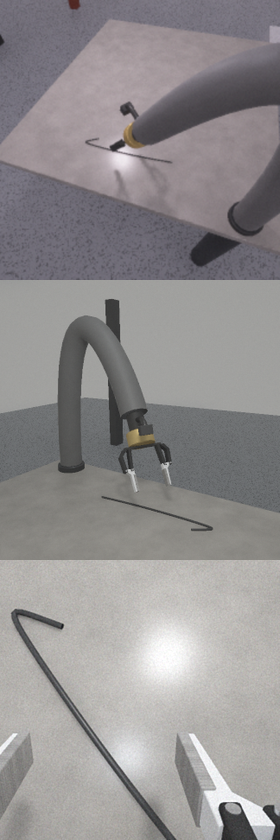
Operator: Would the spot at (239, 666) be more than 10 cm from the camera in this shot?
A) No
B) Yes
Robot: B
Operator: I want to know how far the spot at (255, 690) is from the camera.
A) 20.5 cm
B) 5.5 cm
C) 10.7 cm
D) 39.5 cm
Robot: A
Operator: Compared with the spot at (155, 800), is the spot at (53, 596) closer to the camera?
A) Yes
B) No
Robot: B
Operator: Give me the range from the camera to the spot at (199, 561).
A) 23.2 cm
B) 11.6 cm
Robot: A
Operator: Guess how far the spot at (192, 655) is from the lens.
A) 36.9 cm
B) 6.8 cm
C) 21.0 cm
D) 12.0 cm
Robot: C
